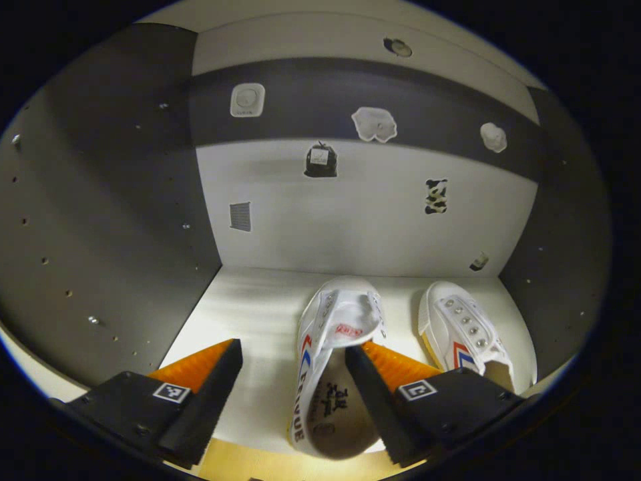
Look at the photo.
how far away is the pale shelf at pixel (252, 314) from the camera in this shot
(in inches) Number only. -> 9.5
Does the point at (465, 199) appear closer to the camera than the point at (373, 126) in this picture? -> No.
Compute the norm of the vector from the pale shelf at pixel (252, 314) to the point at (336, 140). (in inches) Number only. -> 9.8
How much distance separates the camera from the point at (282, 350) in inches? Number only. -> 7.9
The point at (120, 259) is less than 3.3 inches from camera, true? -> No.
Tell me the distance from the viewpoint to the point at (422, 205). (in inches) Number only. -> 9.4
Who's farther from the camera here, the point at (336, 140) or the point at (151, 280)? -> point at (336, 140)
